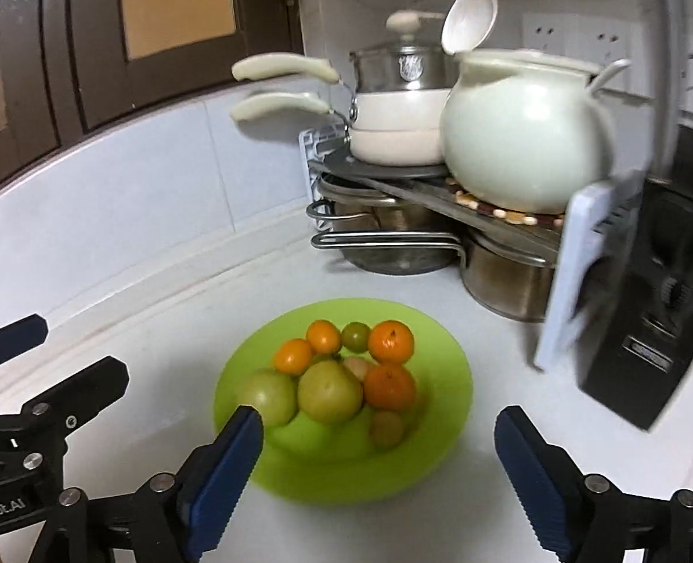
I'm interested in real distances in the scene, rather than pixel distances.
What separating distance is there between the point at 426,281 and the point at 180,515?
0.396 metres

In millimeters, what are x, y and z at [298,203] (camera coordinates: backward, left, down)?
(-555, 77, -124)

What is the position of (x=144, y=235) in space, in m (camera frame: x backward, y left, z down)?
(-0.444, 0.284, -0.069)

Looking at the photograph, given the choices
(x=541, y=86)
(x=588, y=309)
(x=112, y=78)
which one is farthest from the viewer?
(x=112, y=78)

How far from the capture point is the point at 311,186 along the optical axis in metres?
0.514

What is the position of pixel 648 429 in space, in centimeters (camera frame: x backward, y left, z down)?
(-20.1, -25.2, 12.0)

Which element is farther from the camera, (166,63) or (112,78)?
(166,63)

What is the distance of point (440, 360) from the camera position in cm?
30.1

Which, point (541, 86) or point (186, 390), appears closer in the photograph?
point (541, 86)

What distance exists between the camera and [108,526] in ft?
0.188

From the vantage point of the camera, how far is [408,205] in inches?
15.15

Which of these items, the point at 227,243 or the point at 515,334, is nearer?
the point at 515,334

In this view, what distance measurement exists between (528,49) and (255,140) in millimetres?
390

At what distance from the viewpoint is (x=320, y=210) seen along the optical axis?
0.487m

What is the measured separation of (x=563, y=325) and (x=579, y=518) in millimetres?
223

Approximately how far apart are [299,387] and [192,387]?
0.458 ft

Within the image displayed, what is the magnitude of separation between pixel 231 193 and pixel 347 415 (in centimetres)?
37.0

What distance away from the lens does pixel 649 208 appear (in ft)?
0.504

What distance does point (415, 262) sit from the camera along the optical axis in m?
0.431

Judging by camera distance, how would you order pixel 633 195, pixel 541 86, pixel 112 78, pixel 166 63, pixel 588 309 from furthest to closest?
pixel 166 63
pixel 112 78
pixel 588 309
pixel 633 195
pixel 541 86

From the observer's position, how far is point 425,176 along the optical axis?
0.348 m

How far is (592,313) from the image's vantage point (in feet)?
1.013

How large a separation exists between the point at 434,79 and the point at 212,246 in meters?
0.368
